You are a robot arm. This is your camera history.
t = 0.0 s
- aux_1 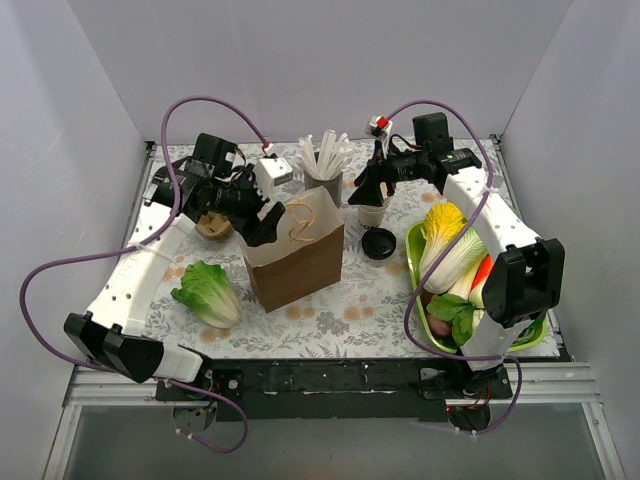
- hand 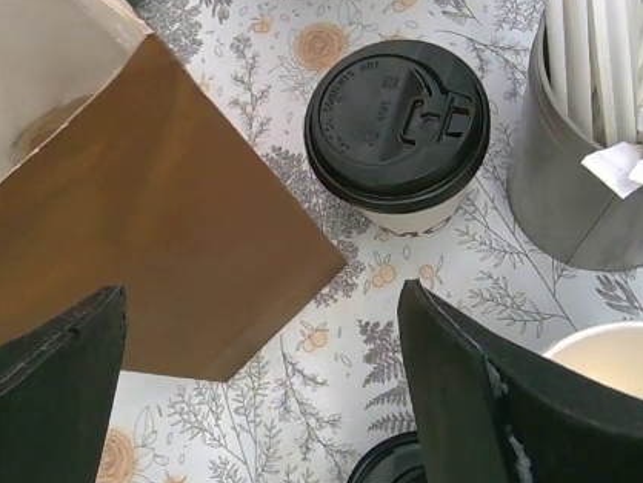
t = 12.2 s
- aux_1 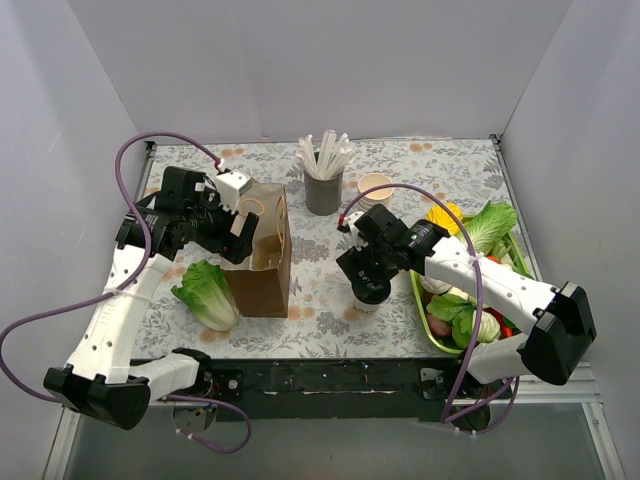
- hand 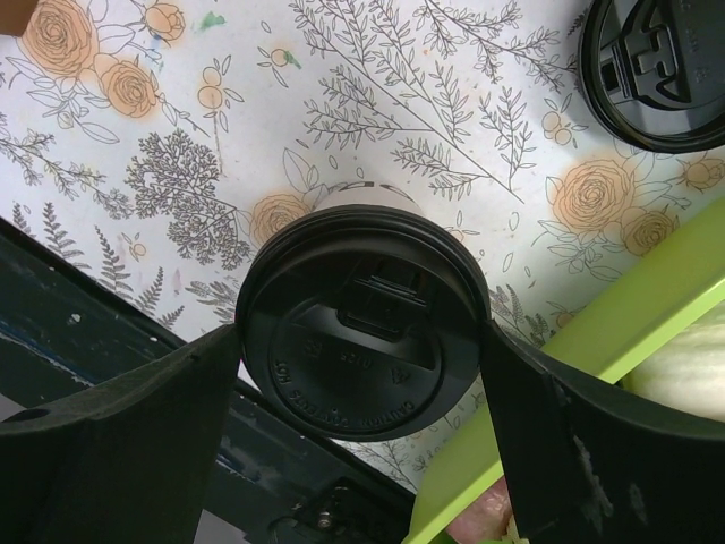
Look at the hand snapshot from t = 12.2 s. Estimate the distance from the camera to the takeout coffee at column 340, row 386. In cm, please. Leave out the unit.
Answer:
15.7
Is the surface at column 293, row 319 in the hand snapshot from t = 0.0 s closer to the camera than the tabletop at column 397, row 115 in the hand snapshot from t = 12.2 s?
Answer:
No.
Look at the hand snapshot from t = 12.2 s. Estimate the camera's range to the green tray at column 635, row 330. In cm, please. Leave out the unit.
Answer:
19.5
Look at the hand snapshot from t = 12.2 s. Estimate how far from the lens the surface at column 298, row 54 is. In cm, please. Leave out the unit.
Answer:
21.9
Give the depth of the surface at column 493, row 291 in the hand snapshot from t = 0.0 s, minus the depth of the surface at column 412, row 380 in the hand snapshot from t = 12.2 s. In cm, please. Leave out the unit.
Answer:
22.1
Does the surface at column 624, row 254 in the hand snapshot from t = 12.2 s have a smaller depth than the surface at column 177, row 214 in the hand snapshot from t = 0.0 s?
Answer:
No.
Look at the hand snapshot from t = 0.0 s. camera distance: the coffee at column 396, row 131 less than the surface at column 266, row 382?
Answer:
Yes.
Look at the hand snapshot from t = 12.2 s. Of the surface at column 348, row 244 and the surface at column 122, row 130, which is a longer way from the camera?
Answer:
surface at column 122, row 130
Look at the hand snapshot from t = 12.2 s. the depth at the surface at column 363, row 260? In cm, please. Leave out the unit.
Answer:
13.7
